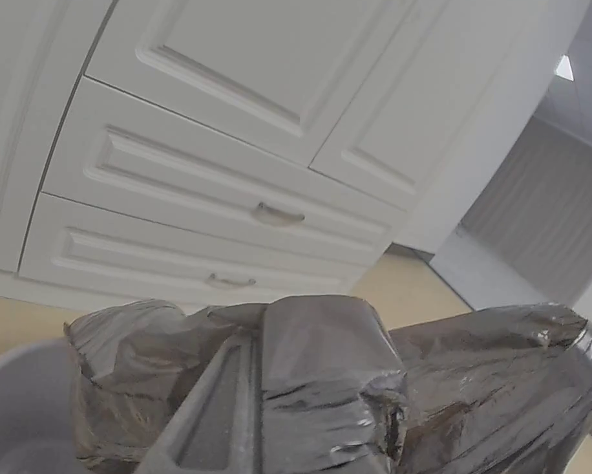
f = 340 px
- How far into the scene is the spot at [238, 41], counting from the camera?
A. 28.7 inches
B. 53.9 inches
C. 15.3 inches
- C
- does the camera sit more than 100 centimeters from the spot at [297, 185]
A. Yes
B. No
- B
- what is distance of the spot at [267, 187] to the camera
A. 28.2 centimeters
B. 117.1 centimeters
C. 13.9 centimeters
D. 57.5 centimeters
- D
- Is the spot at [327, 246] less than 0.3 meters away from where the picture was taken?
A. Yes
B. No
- B
